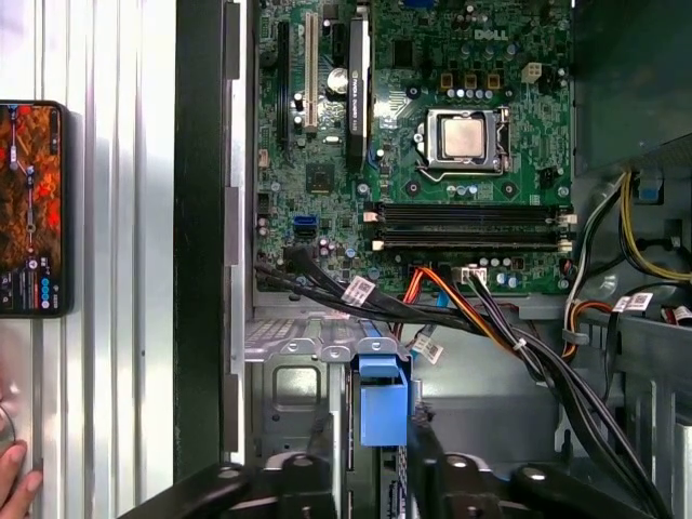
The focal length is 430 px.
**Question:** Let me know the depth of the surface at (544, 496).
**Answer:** 0.097 m.

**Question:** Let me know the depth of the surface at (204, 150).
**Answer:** 0.167 m.

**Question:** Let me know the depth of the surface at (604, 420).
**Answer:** 0.244 m.

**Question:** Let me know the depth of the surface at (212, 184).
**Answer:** 0.167 m.

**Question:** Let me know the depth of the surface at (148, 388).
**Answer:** 0.339 m.

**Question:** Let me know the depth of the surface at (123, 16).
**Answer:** 0.338 m.

